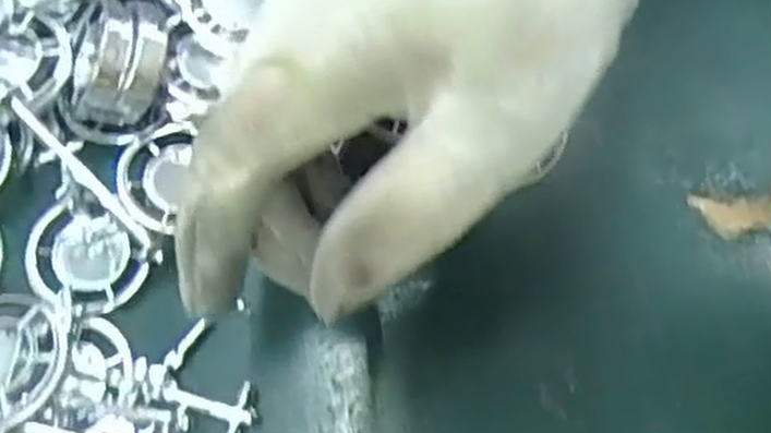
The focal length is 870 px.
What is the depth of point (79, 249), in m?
0.272
